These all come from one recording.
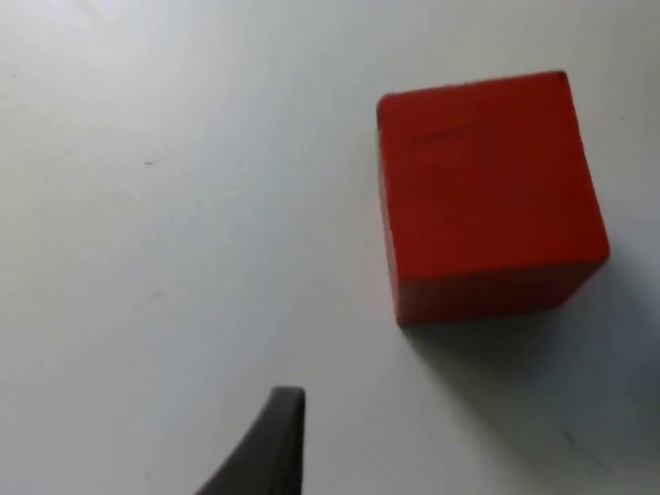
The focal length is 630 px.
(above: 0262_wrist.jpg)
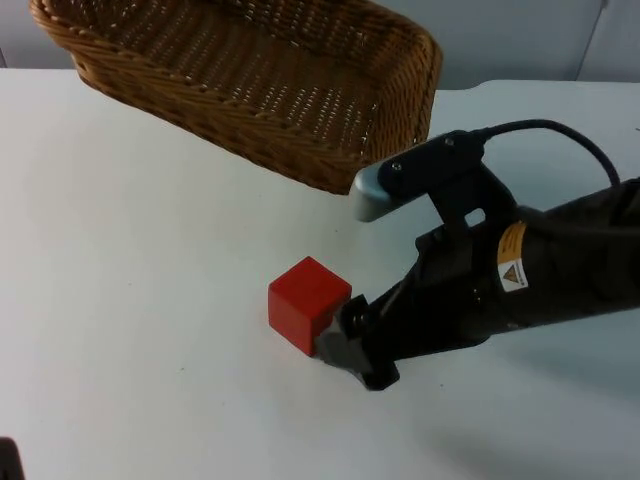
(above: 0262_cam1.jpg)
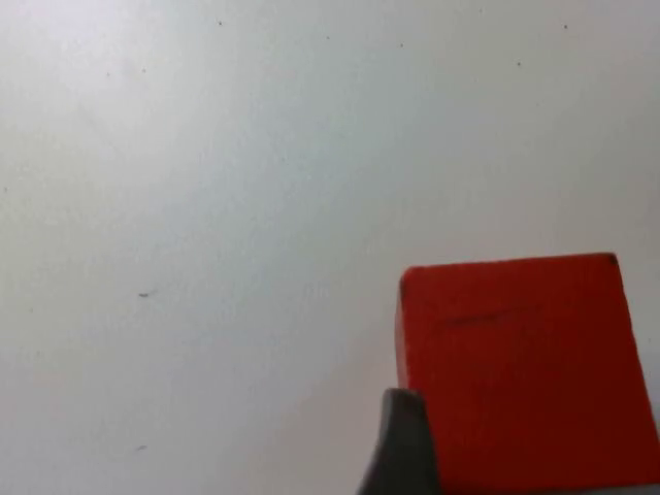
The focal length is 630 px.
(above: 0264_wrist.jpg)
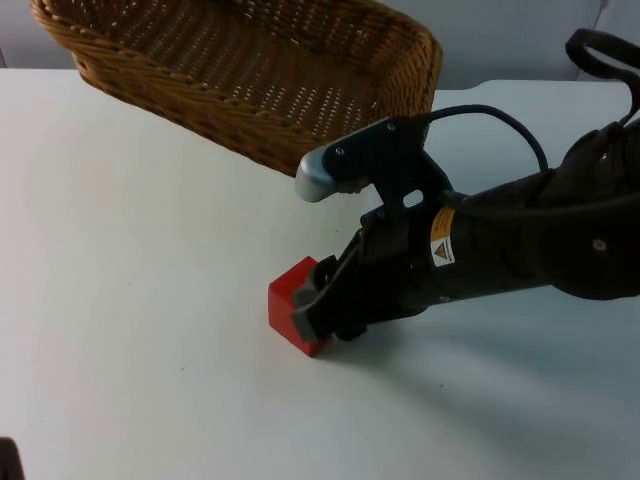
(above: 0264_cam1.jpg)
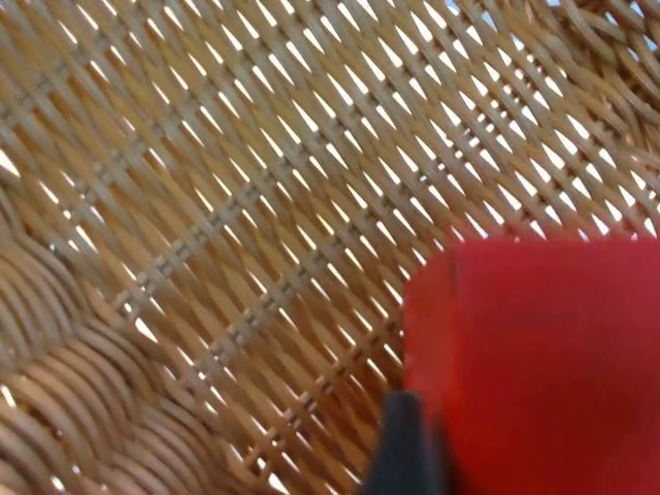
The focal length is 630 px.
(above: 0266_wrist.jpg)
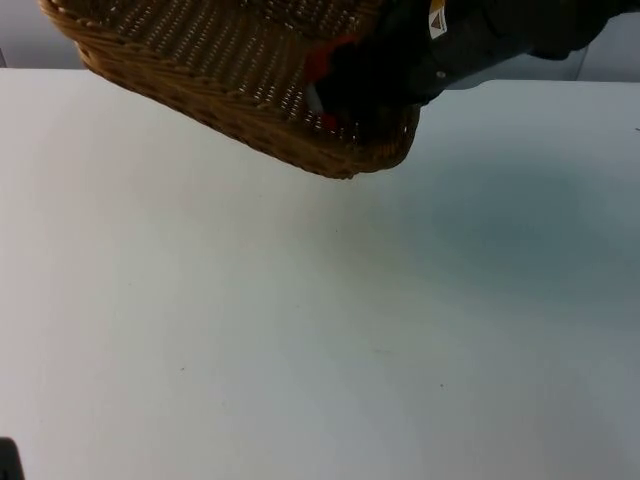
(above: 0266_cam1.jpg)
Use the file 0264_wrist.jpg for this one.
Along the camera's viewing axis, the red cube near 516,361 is 12.8 centimeters out.
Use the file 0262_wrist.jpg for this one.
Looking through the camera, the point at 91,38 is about 23.6 centimeters away.
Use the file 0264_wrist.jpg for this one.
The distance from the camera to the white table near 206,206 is 20.9 centimeters.
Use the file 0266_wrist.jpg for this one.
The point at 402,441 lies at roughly 9.5 centimeters from the camera.
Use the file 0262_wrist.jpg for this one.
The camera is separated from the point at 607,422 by 18.2 centimeters.
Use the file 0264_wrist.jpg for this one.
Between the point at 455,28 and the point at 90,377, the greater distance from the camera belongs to the point at 455,28.
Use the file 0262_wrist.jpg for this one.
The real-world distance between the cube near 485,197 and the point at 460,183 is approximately 0.7 centimeters.
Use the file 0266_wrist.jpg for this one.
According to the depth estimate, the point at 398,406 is 10.7 centimeters from the camera.
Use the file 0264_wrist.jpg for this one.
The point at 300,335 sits 19.1 centimeters from the camera.
